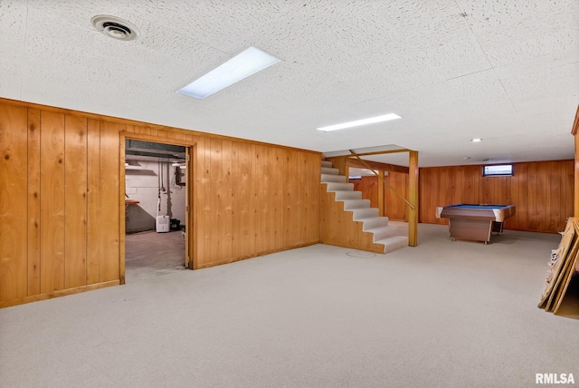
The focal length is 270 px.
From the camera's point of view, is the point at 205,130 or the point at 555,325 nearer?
the point at 555,325

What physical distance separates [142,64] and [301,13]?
1246mm

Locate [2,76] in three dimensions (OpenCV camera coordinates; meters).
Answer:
(-2.27, -0.93, 2.17)

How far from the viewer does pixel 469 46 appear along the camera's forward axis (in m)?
1.66

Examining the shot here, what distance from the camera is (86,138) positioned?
3.32 meters

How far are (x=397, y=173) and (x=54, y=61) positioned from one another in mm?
10907

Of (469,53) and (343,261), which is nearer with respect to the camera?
(469,53)

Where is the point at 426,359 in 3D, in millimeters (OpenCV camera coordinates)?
(977, 1177, 1955)

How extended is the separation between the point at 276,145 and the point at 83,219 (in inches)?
131

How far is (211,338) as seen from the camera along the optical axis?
2.24 meters

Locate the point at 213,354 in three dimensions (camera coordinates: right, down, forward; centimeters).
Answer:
(-57, 118, 203)

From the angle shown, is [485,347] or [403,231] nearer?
[485,347]

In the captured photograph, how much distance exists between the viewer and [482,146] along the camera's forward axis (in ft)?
18.0

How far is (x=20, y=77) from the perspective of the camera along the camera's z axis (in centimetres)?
218

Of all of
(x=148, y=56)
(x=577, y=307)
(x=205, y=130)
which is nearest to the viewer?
(x=148, y=56)

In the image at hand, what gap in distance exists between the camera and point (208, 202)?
14.6ft

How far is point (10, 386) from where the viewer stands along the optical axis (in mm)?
1684

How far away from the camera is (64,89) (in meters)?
2.45

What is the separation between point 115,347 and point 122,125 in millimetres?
2682

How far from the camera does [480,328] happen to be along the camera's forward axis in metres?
2.40

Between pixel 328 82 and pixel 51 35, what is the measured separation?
1.82m

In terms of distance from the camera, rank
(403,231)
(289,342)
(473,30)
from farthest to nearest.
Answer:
(403,231), (289,342), (473,30)

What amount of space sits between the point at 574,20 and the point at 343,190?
5308 millimetres
